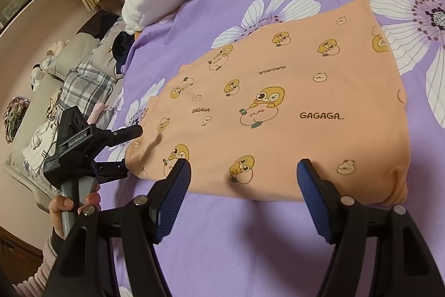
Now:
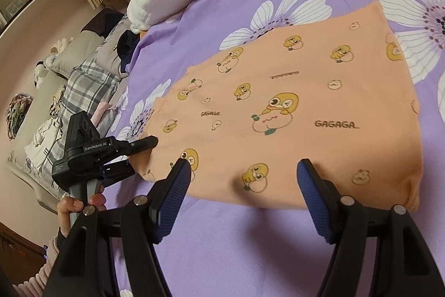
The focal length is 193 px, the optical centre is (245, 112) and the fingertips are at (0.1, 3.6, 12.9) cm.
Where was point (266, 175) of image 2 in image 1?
[252, 166]
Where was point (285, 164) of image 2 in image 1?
[271, 155]
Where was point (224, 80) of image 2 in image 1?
[214, 77]
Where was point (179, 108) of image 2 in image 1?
[172, 106]
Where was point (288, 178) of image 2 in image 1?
[275, 169]
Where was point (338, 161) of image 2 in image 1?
[323, 152]
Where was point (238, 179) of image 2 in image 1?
[226, 171]
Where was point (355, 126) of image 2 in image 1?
[340, 117]
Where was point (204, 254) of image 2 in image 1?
[199, 249]
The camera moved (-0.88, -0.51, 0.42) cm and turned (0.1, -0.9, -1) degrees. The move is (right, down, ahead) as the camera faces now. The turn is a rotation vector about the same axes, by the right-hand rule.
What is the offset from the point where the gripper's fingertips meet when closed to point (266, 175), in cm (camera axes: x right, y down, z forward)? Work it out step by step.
Match in image 1: (252, 166)
Lens distortion: small
Without the rotation = (252, 166) rotated by (-0.1, 0.9, 1) degrees = (254, 167)
Shift in x = 254 - 266 = -12 px
Pixels from centre = 254 - 245 = 9 px
Depth = (focal length · move right - pixels from centre · move ahead) / shift = (193 · (-0.88) - 9 · 0.42) / (-12) = (-169.84 - 3.78) / (-12) = -173.62 / (-12) = 14.5 cm
Right of the camera ≈ 1.6 cm
Down from the camera ≈ 4.9 cm
From the fingertips = (right, down, depth) - fingertips = (1.6, 4.9, 14.5) - (0.1, 3.6, 12.9) = (1.5, 1.3, 1.6) cm
Between the fingers? maybe
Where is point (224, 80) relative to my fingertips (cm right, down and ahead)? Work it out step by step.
Match in image 1: (214, 77)
Lens distortion: small
Without the rotation = (214, 77) rotated by (-0.1, 0.9, 1) degrees = (218, 77)
Shift in x = 218 - 224 = -6 px, too small to triangulate
Depth ≈ 26.3 cm
Right of the camera = (x - centre x) · depth / focal length = (224 - 245) · 26.3 / 193 = -2.9 cm
Down from the camera = (y - centre y) · depth / focal length = (80 - 112) · 26.3 / 193 = -4.4 cm
From the fingertips = (right, down, depth) - fingertips = (-2.9, -4.4, 26.3) - (0.1, 3.6, 12.9) = (-3.0, -8.0, 13.4) cm
Between the fingers? no
